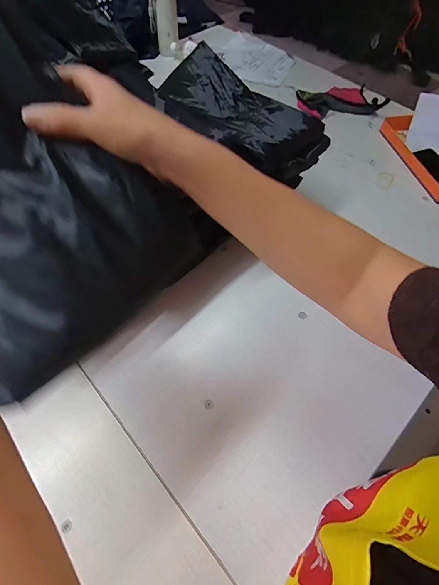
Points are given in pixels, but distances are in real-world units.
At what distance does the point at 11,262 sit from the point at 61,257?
0.033 m

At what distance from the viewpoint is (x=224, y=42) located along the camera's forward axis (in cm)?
113.2

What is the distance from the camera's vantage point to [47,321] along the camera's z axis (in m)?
0.207

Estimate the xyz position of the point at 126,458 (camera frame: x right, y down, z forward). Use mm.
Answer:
(-138, 247, 453)

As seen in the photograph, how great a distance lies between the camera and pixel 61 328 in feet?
0.688

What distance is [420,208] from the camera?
74.8 cm

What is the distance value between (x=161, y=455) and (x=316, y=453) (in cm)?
23.8

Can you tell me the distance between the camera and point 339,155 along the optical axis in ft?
2.808

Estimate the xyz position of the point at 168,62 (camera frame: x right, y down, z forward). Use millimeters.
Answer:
(-176, -792, 1055)

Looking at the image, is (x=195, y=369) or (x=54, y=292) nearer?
(x=54, y=292)

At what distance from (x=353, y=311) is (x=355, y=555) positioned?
7.49 inches

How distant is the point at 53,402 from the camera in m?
0.487

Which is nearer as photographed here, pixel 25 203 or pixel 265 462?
pixel 25 203

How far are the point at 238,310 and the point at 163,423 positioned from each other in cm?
22.7

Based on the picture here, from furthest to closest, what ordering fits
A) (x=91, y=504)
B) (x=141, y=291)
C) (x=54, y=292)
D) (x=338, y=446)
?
(x=338, y=446)
(x=91, y=504)
(x=141, y=291)
(x=54, y=292)

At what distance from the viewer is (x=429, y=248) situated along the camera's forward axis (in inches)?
29.75

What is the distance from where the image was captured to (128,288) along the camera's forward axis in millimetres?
243

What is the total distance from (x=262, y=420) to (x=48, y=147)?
0.459 meters

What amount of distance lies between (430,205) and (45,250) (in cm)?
85.8

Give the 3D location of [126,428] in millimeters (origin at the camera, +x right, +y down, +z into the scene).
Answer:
(-143, 211, 472)

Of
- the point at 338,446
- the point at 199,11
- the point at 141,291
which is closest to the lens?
the point at 141,291

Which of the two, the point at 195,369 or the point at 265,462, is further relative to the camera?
the point at 195,369

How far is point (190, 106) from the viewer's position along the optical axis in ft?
1.792
